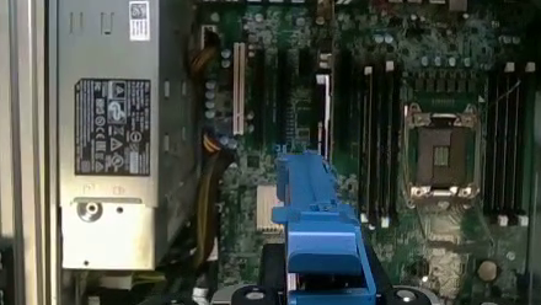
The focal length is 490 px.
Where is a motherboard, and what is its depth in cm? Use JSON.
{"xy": [407, 84], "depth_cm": 47.1}
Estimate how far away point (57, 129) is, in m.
0.317
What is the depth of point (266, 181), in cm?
47.5
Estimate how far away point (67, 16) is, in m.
0.314
